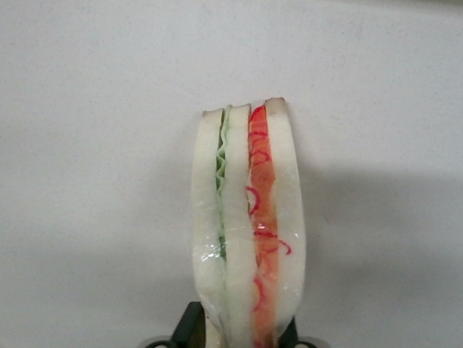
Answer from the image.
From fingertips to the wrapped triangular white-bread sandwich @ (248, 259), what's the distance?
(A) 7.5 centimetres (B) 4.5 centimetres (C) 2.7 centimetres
B
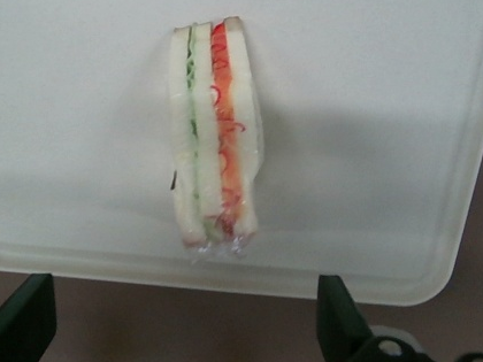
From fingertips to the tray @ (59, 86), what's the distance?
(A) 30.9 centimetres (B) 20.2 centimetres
B
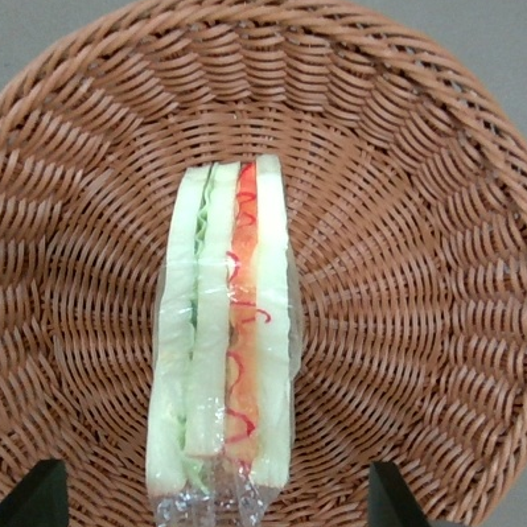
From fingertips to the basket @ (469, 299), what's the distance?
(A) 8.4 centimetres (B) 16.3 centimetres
B
